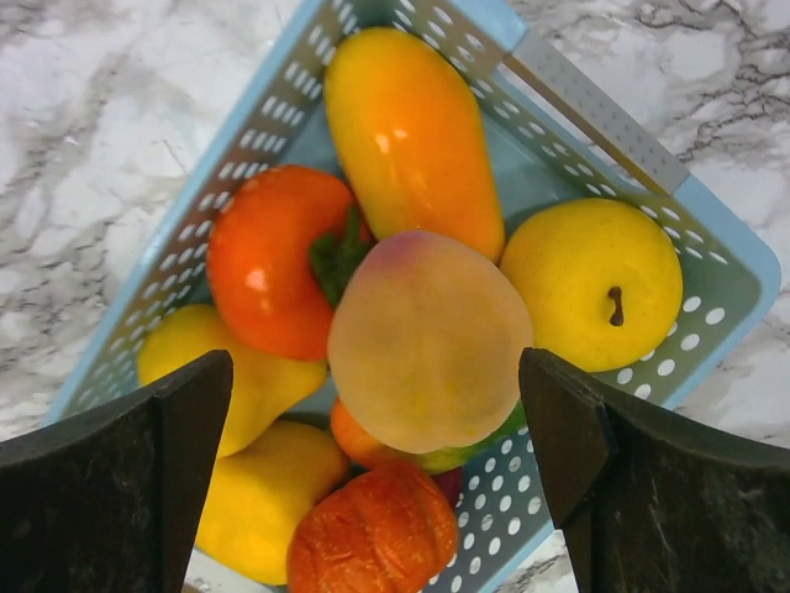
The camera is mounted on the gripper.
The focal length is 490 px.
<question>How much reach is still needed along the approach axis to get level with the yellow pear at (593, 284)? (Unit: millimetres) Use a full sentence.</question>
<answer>Along where the gripper points, the separation between its tips and the yellow pear at (593, 284) is 47 millimetres.</answer>
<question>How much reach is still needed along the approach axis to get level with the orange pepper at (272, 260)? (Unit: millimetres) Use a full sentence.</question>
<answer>Along where the gripper points, the separation between its tips and the orange pepper at (272, 260) is 51 millimetres.</answer>
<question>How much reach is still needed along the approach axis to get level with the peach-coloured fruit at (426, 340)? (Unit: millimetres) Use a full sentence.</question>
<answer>Along where the gripper points, the separation between its tips and the peach-coloured fruit at (426, 340) is 8 millimetres.</answer>
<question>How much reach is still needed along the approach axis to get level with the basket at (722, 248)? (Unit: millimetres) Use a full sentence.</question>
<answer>Along where the gripper points, the separation between its tips and the basket at (722, 248) is 50 millimetres.</answer>
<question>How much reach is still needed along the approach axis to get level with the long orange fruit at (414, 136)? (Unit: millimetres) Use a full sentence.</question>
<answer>Along where the gripper points, the separation between its tips and the long orange fruit at (414, 136) is 94 millimetres.</answer>
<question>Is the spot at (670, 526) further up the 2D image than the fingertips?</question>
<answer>No.</answer>
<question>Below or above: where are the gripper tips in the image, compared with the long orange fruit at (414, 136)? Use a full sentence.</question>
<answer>The gripper tips appear below the long orange fruit at (414, 136) in the image.</answer>
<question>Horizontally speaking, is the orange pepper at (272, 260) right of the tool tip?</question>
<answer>no</answer>
